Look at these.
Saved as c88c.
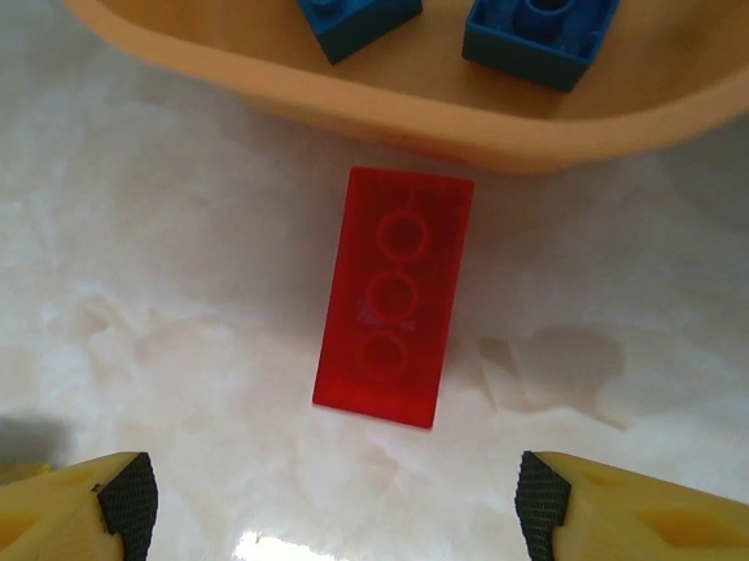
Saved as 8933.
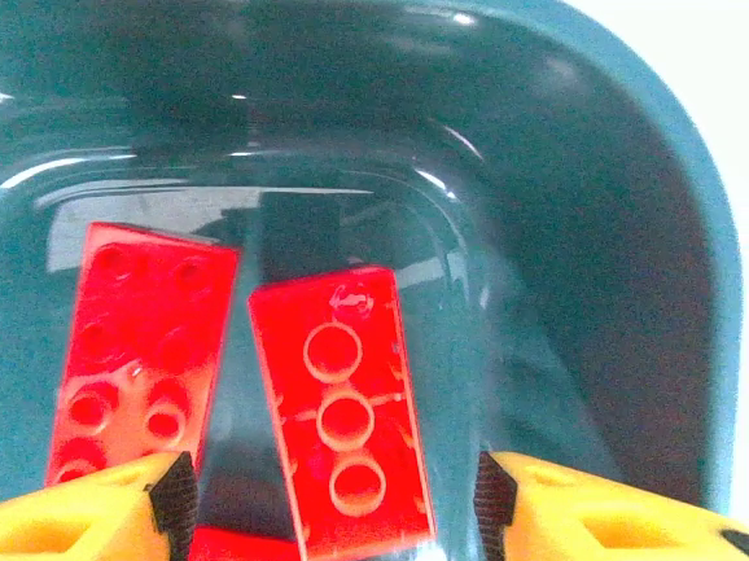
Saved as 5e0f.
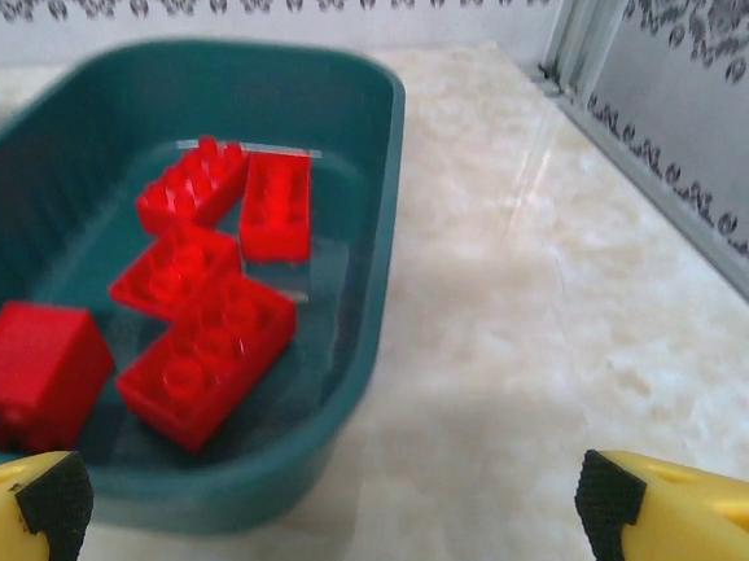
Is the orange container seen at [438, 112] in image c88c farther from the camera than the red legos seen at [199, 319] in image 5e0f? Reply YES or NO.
NO
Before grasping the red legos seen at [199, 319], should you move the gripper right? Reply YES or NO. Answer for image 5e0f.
NO
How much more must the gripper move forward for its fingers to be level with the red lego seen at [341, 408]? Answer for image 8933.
2.3 centimetres
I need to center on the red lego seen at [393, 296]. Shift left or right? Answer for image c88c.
Right
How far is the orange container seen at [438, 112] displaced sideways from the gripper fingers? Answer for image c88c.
Right by 1.7 centimetres
